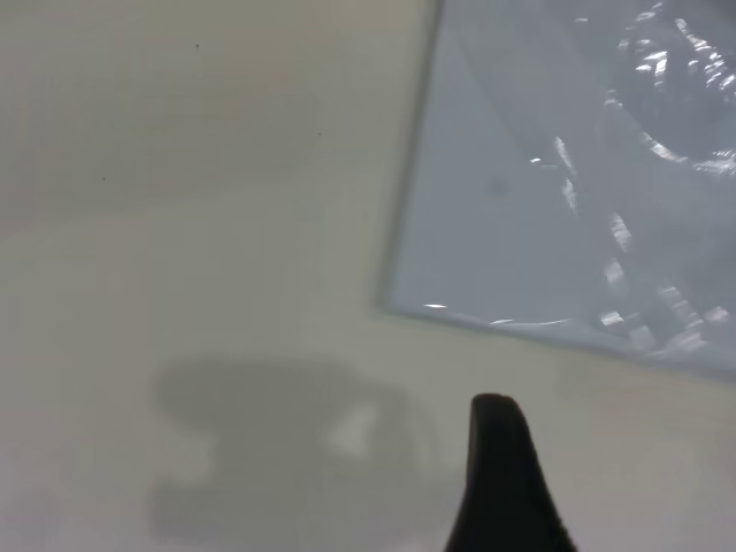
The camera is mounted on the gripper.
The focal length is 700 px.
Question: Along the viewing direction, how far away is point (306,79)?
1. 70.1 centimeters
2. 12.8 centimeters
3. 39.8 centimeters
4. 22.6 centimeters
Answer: 3

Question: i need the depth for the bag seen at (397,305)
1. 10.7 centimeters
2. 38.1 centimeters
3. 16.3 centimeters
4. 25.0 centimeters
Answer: 2

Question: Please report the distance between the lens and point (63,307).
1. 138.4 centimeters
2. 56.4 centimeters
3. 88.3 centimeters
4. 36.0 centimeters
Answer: 4

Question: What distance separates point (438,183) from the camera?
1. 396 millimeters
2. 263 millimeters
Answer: 1

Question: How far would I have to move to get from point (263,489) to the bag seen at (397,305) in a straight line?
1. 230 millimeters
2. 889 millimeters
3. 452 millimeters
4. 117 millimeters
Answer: 4

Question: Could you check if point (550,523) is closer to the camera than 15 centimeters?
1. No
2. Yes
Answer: 2

